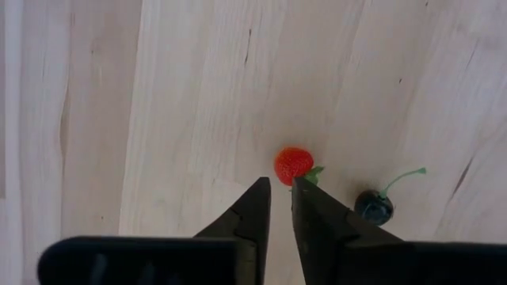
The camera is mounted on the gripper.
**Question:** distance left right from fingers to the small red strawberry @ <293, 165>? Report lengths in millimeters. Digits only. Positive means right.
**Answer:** +14

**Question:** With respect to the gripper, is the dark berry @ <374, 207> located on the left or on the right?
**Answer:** right

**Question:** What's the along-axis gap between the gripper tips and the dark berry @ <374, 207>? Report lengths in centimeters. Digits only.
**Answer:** 4.5

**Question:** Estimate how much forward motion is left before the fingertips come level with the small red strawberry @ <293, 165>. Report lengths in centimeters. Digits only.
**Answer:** 5.8

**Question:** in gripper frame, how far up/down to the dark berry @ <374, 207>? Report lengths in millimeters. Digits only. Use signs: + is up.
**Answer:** -38

